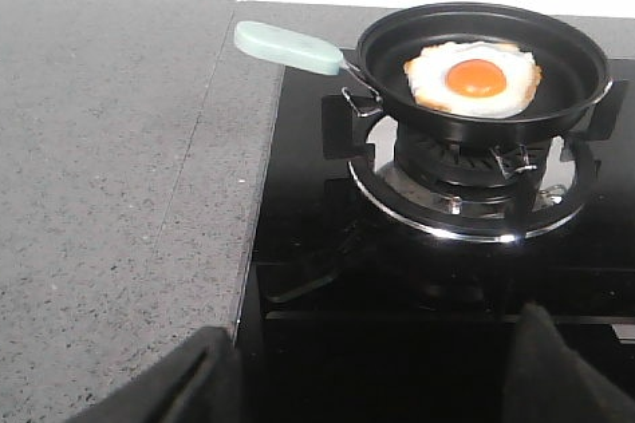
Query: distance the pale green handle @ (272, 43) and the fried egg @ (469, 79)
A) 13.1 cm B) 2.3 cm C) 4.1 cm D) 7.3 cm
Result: A
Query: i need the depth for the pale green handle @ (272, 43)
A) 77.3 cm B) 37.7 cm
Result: B
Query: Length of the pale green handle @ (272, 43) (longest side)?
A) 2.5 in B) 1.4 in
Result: A
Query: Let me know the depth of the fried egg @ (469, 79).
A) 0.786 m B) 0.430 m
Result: B
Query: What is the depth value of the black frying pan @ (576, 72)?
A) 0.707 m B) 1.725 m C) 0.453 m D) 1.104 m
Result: C
